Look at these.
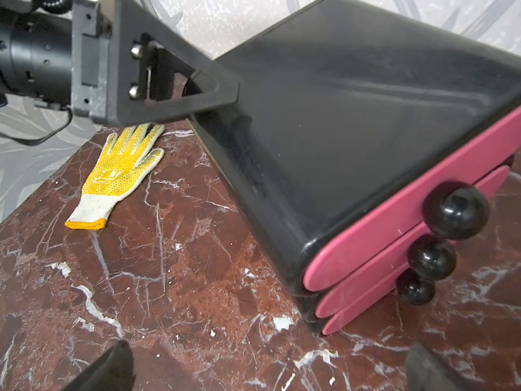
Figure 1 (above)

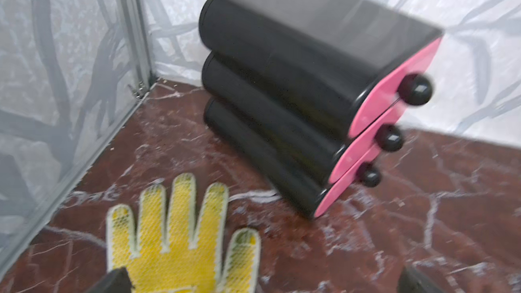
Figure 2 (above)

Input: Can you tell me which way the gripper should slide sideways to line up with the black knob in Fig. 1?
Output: right
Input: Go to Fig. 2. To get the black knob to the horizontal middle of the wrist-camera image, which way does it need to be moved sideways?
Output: left
